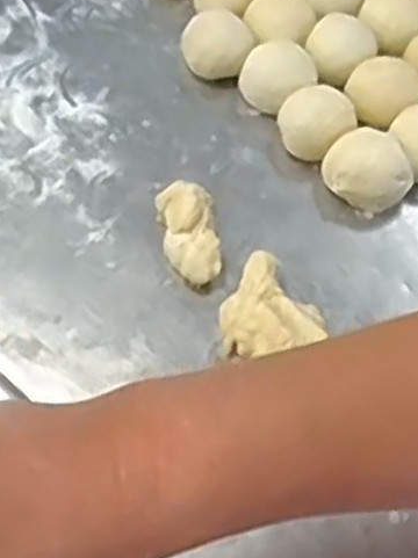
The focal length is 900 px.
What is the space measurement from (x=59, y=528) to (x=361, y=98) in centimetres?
35.2

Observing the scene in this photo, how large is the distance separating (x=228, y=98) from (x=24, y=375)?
21.0cm

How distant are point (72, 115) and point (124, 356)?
0.160m

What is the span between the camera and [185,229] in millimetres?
491

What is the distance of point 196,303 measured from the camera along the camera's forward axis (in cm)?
49.1

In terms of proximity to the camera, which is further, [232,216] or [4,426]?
[232,216]

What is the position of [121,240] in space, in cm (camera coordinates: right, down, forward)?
(-4.8, -2.2, 50.7)

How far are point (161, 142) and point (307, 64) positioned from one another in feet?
0.331

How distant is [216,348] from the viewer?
18.82 inches

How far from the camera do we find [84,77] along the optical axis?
1.846ft

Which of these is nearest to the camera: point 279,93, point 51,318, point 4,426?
point 4,426

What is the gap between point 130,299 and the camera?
492mm

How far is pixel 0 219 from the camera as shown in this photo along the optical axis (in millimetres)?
513

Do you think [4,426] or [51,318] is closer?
[4,426]

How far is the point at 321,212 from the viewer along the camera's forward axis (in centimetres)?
51.9

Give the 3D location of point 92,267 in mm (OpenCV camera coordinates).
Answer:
(-62, -7, 499)

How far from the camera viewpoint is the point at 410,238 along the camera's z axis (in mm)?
516

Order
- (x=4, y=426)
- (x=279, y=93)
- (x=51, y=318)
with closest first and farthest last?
1. (x=4, y=426)
2. (x=51, y=318)
3. (x=279, y=93)

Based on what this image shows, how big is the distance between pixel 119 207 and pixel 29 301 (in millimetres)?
73

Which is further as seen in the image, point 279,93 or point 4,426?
point 279,93

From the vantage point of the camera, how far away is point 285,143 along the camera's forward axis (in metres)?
0.530

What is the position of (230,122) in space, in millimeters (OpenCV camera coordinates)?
(13, -97, 549)

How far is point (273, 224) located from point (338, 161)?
0.052 metres
